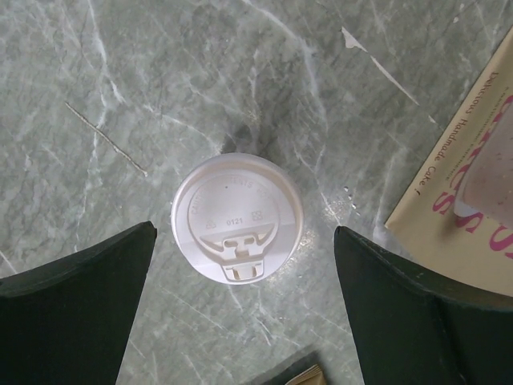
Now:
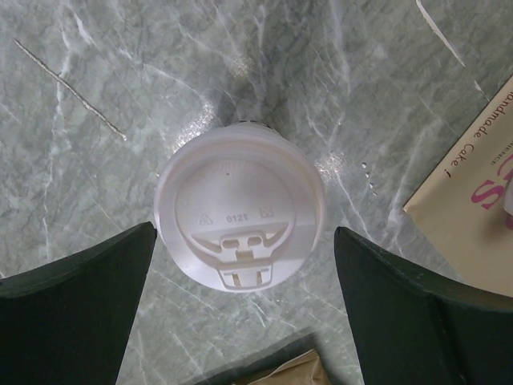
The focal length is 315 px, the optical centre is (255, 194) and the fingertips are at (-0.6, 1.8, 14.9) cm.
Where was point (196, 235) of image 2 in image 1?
[204, 237]
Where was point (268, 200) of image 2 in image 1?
[258, 206]
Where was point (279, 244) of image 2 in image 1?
[268, 242]
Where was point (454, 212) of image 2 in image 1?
[421, 222]
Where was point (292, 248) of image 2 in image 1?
[278, 244]
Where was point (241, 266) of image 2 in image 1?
[239, 262]
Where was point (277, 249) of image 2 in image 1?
[267, 247]
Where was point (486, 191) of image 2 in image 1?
[442, 200]
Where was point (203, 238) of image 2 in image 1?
[209, 240]
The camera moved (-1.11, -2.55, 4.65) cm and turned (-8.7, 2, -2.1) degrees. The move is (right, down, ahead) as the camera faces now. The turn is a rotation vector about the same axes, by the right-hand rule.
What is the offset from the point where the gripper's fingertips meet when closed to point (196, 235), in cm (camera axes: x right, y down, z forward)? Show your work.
In image 1: (204, 237)
Lens distortion: small
Corrected for the turn = (204, 237) rotated by (8.7, -2, 2.1) degrees = (192, 187)
Disparity in y = 187 - 235 = -48 px
Pixels from centre = 187 - 194 = -7 px
Depth = (focal length * move down - pixels from centre * move ahead) / disparity = (315 * (-2.55) - (-7) * 4.65) / (-48) = (-803.25 - (-32.55)) / (-48) = -770.7 / (-48) = 16.1 cm
Right of the camera = (x - centre x) * depth / focal length = (196 - 255) * 16.1 / 315 = -3.0 cm
Down from the camera = (y - centre y) * depth / focal length = (235 - 194) * 16.1 / 315 = 2.1 cm
From the fingertips = (right, down, depth) - fingertips = (-3.0, 2.1, 16.1) - (-0.6, 1.8, 14.9) = (-2.4, 0.3, 1.2) cm
If I closed now, would that point be between the fingertips? maybe
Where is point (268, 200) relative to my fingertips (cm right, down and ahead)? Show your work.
In image 1: (258, 206)
Lens distortion: small
Corrected for the turn = (258, 206) rotated by (8.7, -2, 2.1) degrees = (247, 158)
Disparity in y = 158 - 200 = -42 px
Pixels from centre = 158 - 194 = -36 px
Depth = (focal length * move down - pixels from centre * move ahead) / disparity = (315 * (-2.55) - (-36) * 4.65) / (-42) = (-803.25 - (-167.4)) / (-42) = -635.85 / (-42) = 15.1 cm
Right of the camera = (x - centre x) * depth / focal length = (268 - 255) * 15.1 / 315 = 0.6 cm
Down from the camera = (y - centre y) * depth / focal length = (200 - 194) * 15.1 / 315 = 0.3 cm
From the fingertips = (right, down, depth) - fingertips = (0.6, 0.3, 15.1) - (-0.6, 1.8, 14.9) = (1.2, -1.5, 0.2) cm
If I closed now, would that point be between the fingertips? maybe
